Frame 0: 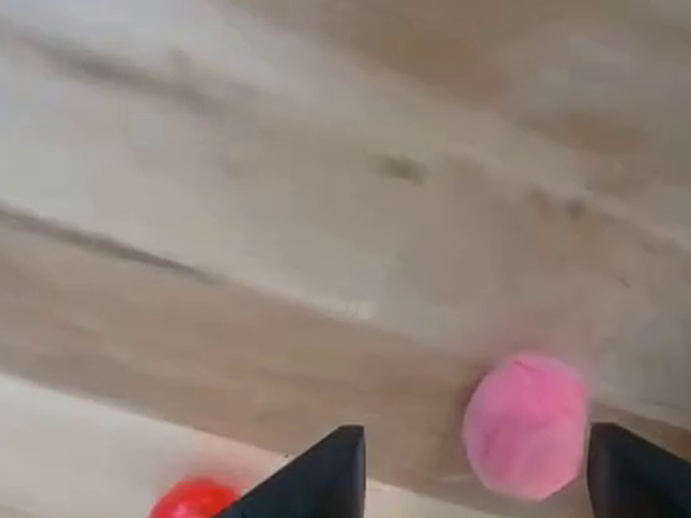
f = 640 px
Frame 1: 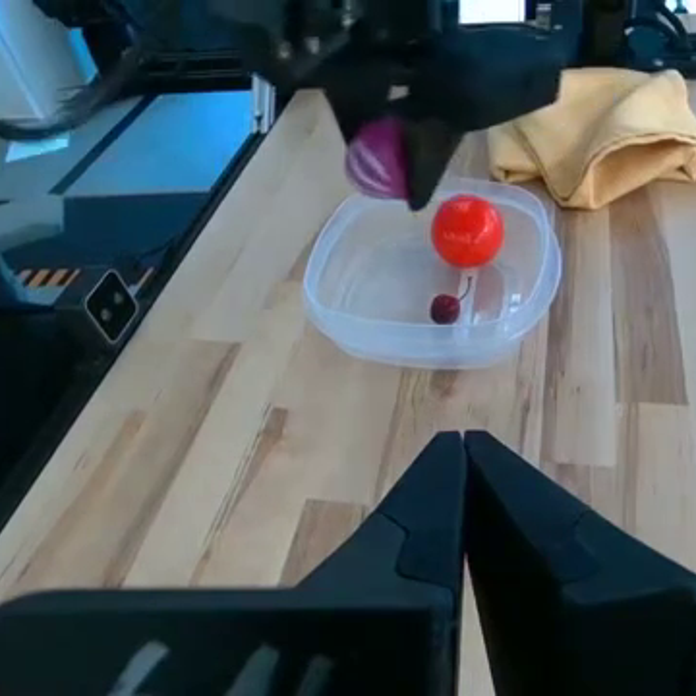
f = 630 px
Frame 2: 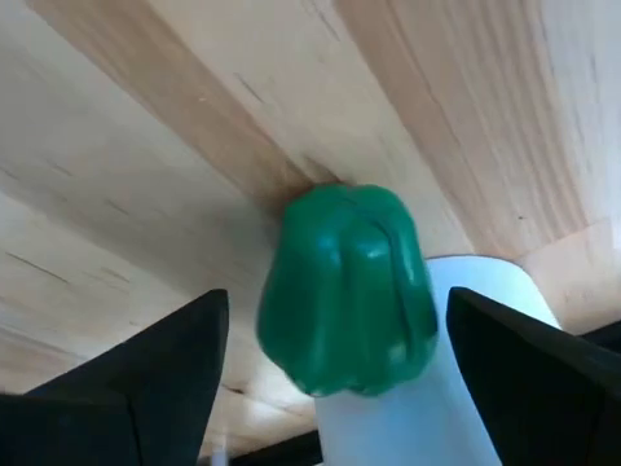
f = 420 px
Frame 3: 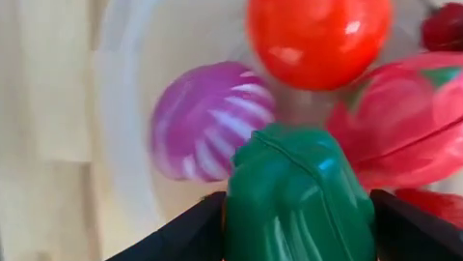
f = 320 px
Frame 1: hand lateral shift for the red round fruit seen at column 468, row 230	1.3 inches to the right
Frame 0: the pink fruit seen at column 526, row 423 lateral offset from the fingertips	0.6 inches to the right
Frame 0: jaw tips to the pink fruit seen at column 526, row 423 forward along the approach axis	1.6 inches
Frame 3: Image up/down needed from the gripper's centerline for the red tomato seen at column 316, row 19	up
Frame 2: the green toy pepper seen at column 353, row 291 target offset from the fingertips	0.1 inches to the right, 0.3 inches up, 0.3 inches back
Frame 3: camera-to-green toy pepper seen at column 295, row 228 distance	3.2 inches
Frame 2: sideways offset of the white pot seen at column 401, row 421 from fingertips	0.7 inches to the right
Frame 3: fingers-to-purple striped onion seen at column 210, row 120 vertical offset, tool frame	1.0 inches up
